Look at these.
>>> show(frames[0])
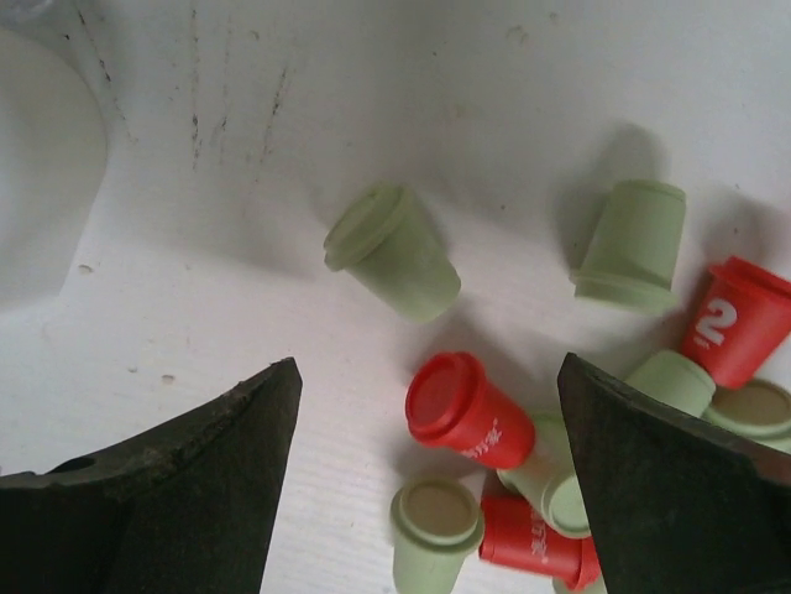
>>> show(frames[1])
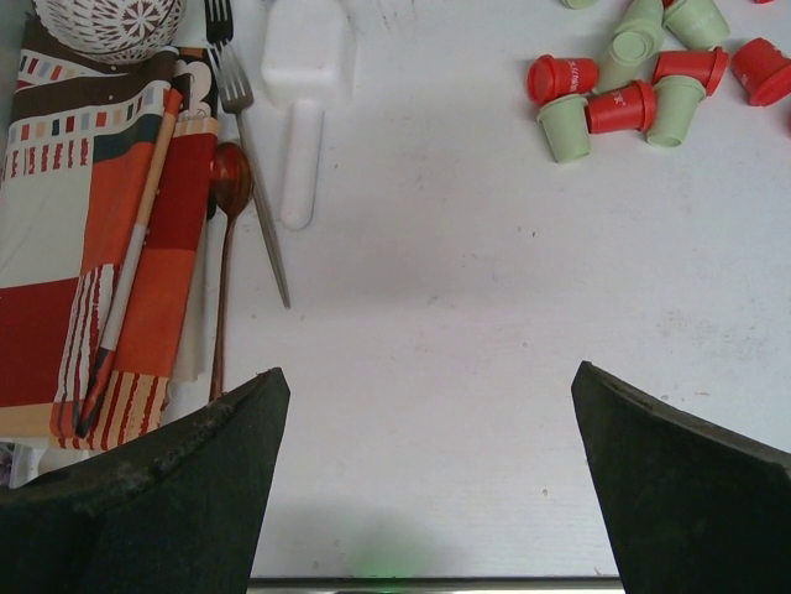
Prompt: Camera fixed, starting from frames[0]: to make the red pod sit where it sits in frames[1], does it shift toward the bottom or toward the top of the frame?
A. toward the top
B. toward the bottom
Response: A. toward the top

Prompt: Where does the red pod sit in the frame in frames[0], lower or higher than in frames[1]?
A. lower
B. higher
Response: A. lower

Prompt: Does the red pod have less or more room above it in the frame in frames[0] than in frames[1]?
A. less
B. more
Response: B. more

